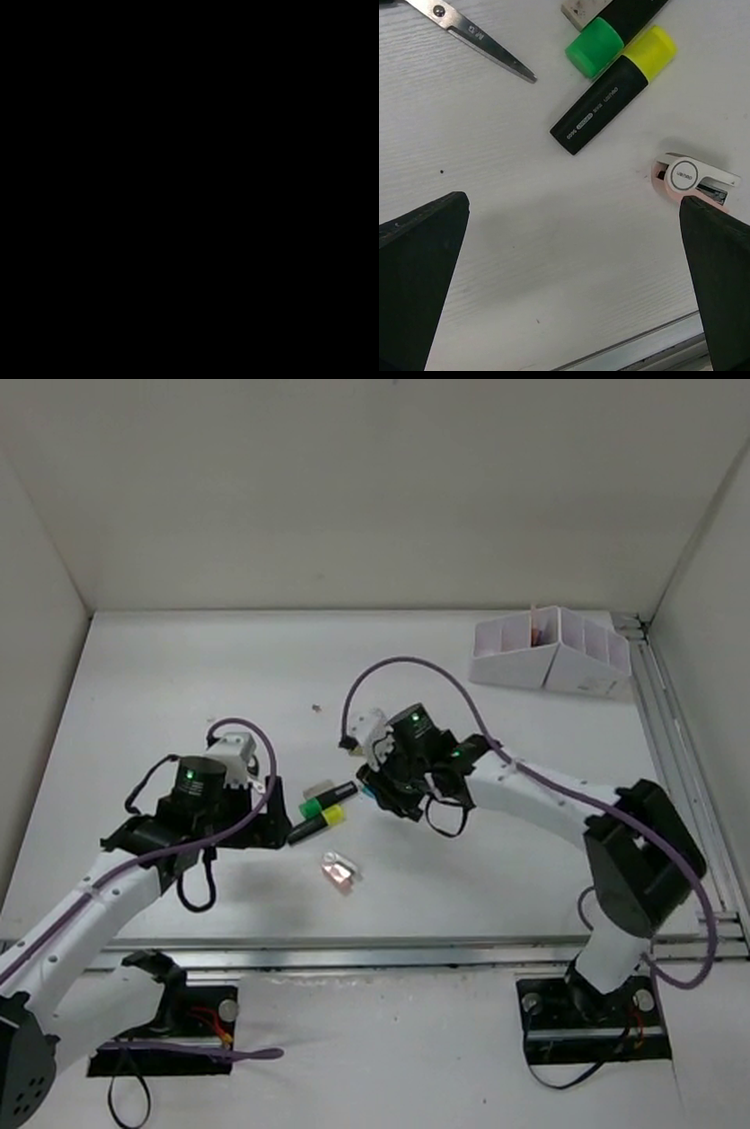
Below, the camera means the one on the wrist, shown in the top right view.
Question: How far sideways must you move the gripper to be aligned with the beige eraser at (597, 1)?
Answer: 0.013 m right

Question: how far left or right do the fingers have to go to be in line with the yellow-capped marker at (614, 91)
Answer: 0.025 m right

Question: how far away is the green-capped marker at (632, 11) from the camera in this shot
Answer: 0.232 m

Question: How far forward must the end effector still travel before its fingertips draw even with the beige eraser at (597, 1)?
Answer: 0.145 m

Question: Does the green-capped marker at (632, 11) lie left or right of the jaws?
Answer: Right

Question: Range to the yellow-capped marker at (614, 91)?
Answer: 0.235 m

